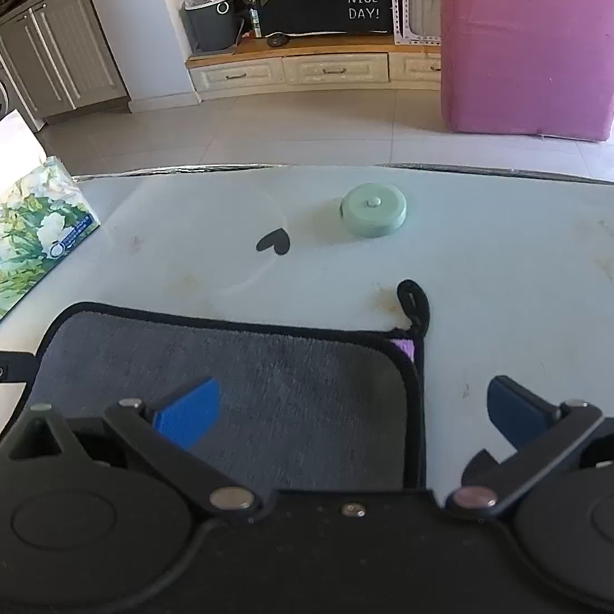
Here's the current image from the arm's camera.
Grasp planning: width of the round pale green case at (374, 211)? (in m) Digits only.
0.052
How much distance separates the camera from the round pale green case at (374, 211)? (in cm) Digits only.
31.4
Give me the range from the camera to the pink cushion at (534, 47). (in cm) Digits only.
124.0
